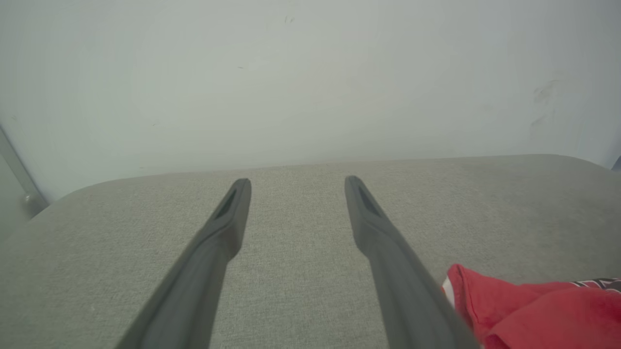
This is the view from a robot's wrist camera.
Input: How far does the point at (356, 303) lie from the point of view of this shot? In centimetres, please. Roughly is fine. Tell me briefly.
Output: Roughly 21cm from the viewpoint.
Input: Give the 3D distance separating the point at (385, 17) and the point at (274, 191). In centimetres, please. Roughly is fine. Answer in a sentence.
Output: It comes to 44cm.
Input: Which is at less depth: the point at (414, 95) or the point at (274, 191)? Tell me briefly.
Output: Looks like the point at (274, 191).
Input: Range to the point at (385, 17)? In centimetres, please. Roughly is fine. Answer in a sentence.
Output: The point at (385, 17) sits about 51cm away.
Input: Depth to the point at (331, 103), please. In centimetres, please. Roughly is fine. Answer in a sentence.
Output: Its depth is about 58cm.
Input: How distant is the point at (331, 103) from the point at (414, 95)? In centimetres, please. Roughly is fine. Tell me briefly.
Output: Approximately 22cm.
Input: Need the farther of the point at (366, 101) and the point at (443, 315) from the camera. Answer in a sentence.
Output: The point at (366, 101) is farther.
